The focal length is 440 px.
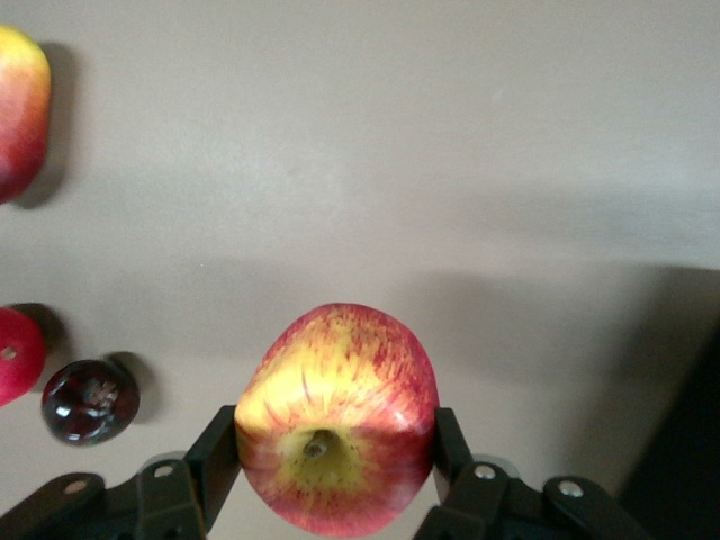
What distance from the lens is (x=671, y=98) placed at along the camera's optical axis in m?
0.263

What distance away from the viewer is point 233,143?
298 mm

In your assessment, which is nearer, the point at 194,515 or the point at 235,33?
the point at 194,515

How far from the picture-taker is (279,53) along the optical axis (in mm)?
285

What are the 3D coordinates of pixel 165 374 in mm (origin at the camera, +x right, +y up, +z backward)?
(-154, -77, -337)

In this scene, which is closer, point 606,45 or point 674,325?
point 606,45

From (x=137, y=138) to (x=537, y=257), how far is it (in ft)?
0.944

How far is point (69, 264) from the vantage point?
330mm

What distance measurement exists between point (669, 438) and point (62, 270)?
45.9 centimetres

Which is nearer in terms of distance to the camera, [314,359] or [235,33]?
[314,359]

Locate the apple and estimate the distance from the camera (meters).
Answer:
(336, 419), 0.129 meters

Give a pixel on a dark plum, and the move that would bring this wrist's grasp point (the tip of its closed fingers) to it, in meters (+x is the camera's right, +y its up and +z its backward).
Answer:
[89,401], offset (-0.177, -0.024, -0.130)

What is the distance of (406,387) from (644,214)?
0.753 ft

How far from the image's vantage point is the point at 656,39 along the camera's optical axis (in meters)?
0.258

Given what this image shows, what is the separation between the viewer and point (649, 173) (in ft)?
0.890

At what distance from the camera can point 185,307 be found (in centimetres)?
32.5

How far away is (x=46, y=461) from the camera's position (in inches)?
14.45

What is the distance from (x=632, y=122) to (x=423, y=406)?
24.0 cm

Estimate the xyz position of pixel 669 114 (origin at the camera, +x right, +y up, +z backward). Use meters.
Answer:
(0.187, 0.098, -0.264)
